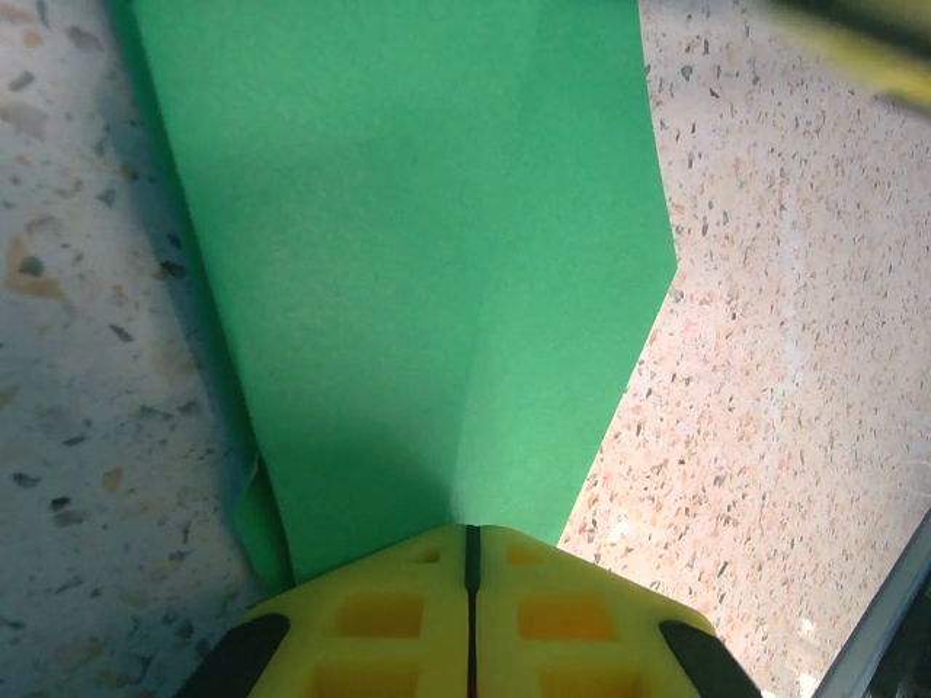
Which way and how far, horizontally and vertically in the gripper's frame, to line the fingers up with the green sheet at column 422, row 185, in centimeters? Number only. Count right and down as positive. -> -0.8, -5.6
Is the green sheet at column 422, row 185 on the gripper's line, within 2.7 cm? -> No
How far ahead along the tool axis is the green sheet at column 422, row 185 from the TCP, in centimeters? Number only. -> 1.8
